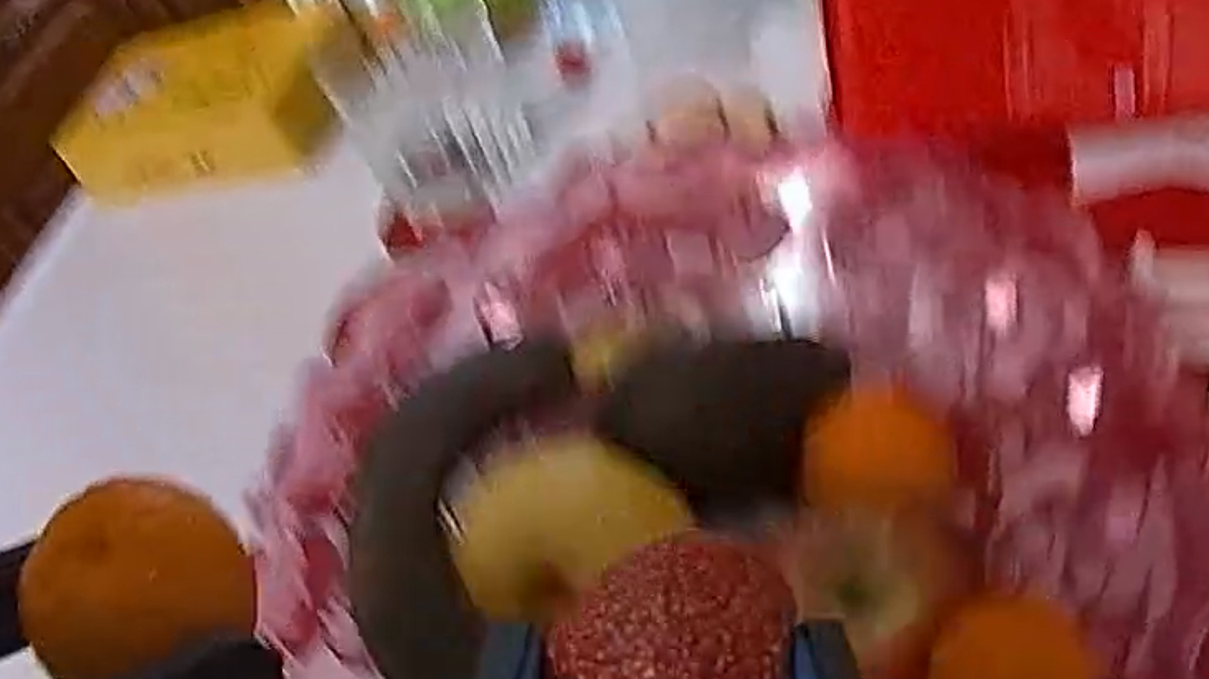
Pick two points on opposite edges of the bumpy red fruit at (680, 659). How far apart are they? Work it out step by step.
True span ≈ 2.8 cm
Endpoints: (544, 659), (788, 659)
Span in pixels = 788 - 544 = 244 px
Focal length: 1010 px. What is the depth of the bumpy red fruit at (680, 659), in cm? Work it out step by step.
Distance from the camera = focal length × true span / span in pixels = 1010 × 2.8 / 244 = 11.6 cm
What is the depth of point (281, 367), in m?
0.423
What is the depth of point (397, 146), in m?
0.465
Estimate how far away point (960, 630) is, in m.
0.211
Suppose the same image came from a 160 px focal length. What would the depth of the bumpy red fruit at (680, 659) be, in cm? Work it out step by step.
Distance from the camera = focal length × true span / span in pixels = 160 × 2.8 / 244 = 1.8 cm
